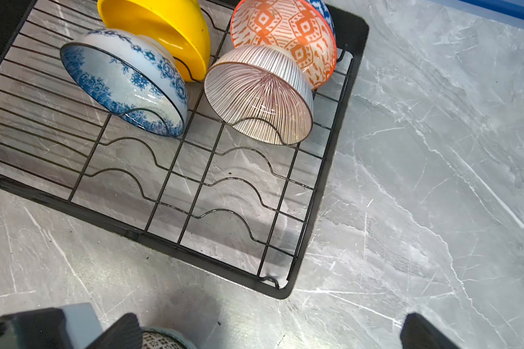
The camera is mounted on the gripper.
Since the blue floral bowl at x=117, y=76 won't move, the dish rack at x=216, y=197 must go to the left in the image to meet it.
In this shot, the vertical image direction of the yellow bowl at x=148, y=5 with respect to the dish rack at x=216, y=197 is up.
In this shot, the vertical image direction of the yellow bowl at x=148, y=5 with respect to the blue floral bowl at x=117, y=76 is up.
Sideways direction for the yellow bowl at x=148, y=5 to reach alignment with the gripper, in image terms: right.
